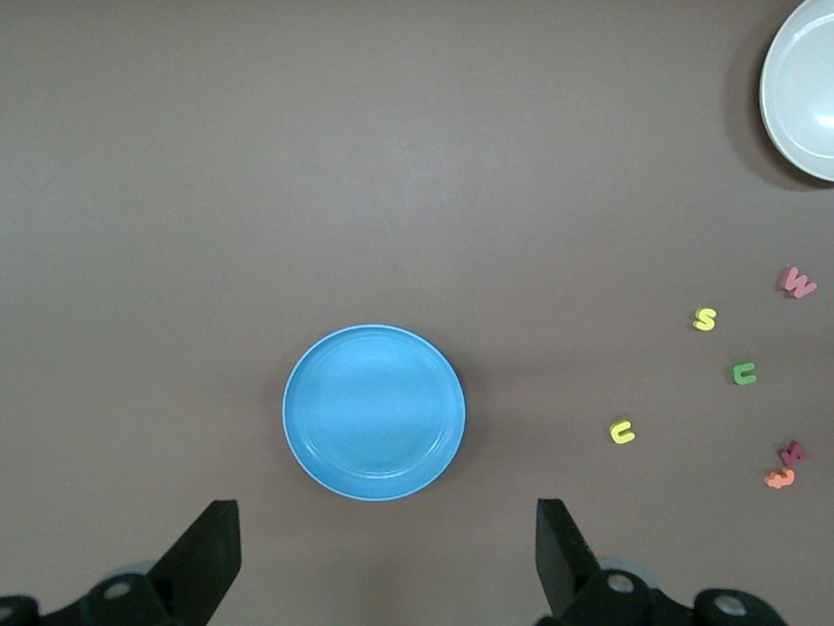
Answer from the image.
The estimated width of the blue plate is 20 centimetres.
